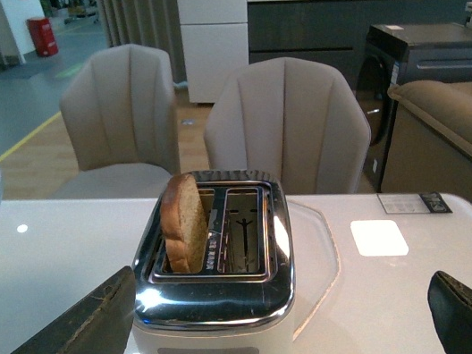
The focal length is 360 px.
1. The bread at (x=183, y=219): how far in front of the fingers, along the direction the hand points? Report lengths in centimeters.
21.6 centimeters
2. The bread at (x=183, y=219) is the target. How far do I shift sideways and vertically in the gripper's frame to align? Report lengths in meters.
0.075 meters left, then 0.119 meters down
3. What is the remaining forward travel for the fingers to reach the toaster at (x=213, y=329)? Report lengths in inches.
4.4 inches
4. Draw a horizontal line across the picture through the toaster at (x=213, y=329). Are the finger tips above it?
yes
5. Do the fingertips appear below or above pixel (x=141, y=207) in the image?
below
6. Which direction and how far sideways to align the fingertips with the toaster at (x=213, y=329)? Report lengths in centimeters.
3.8 centimeters left
